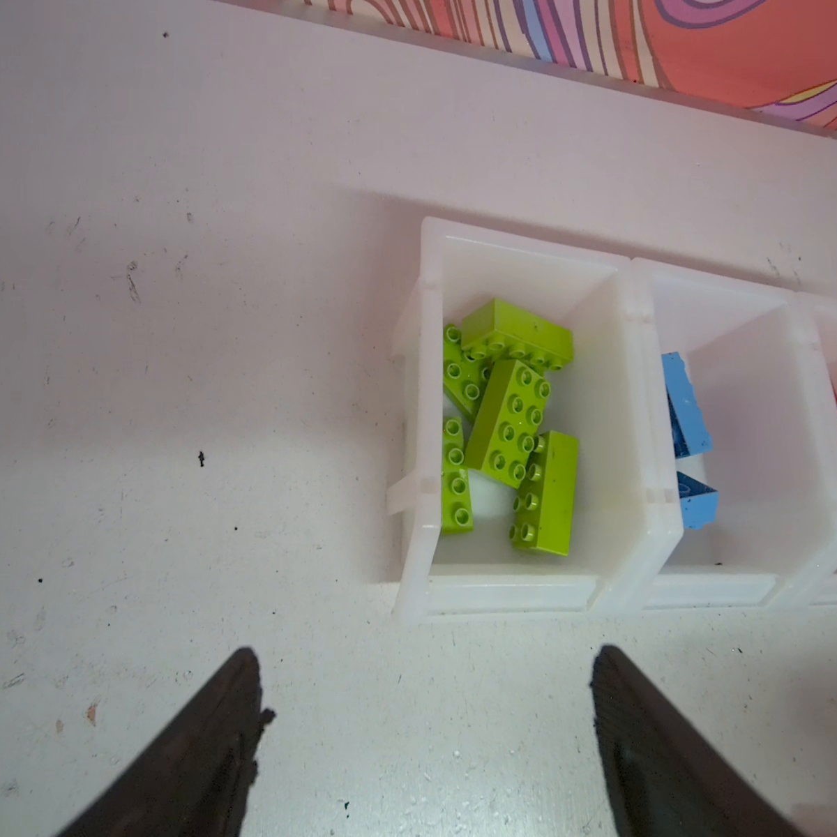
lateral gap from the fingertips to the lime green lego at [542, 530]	right: 6.5 cm
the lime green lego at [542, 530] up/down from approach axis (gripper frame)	down: 8.1 cm
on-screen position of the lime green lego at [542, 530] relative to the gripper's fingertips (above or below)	above
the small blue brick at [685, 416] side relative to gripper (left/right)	right
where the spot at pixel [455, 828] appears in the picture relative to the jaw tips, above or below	below
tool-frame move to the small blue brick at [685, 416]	right: 17.0 cm, down: 5.1 cm, forward: 20.5 cm
